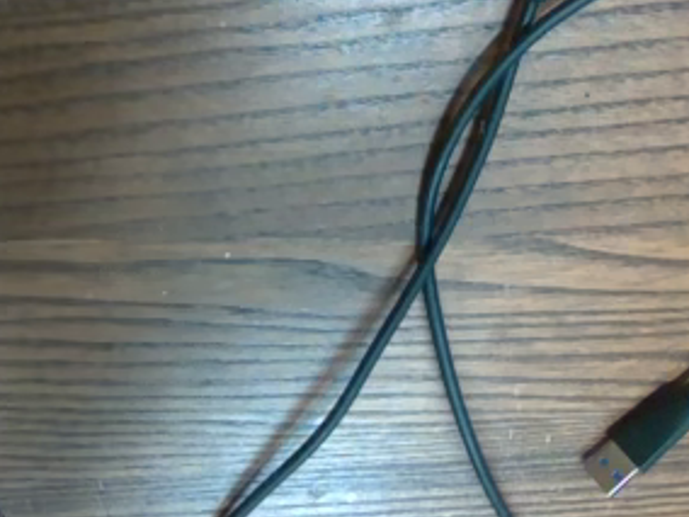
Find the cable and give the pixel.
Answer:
[433,260]

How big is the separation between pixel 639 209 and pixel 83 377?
0.528 ft

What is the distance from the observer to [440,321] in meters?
0.220

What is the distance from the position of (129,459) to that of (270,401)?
43mm

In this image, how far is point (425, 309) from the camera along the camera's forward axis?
22.3cm

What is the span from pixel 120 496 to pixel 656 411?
164 mm

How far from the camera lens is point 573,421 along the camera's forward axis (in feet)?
0.796

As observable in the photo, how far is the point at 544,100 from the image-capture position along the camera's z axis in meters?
0.205

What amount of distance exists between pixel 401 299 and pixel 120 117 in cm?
8.6

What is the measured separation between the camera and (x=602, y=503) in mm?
256

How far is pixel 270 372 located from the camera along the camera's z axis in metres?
0.223

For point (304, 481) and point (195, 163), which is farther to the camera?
point (304, 481)

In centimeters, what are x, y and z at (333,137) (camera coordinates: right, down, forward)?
(-0.2, -3.1, 20.2)

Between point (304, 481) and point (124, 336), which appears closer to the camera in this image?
point (124, 336)

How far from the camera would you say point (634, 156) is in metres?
0.214

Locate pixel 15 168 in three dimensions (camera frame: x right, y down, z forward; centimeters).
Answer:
(-7.9, -2.2, 19.5)

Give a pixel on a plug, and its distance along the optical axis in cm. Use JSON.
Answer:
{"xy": [651, 435], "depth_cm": 23.8}

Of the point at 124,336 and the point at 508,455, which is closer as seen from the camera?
the point at 124,336

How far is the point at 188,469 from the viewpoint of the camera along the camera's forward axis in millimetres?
231
